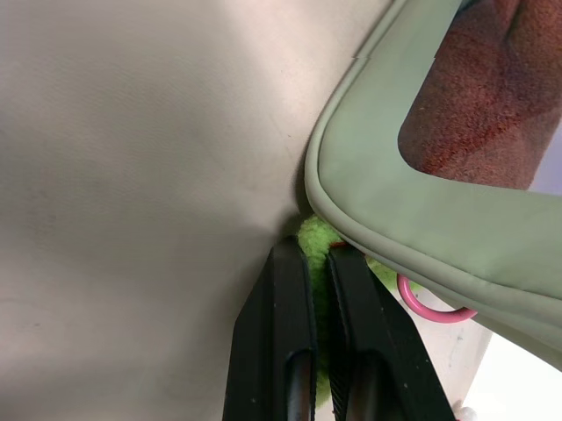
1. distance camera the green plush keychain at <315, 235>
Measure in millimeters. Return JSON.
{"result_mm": 84}
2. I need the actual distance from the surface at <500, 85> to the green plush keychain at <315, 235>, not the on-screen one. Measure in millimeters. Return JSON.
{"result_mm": 70}
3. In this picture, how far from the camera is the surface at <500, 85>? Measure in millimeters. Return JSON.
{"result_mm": 98}
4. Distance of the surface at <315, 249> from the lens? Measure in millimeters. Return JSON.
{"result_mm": 83}
